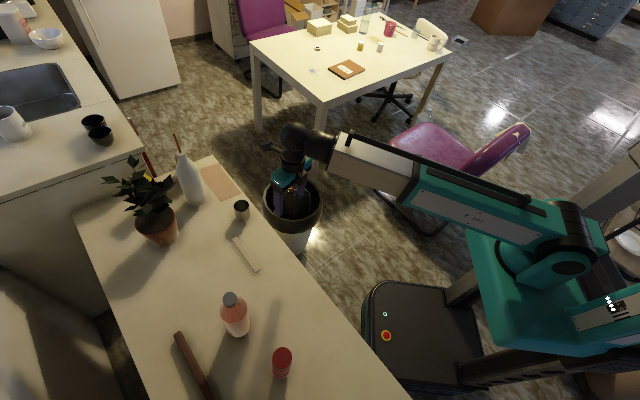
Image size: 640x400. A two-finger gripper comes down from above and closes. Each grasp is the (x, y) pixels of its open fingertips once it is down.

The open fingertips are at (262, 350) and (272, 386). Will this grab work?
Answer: No

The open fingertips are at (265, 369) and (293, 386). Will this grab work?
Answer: No

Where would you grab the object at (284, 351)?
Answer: [[268, 358], [294, 361]]

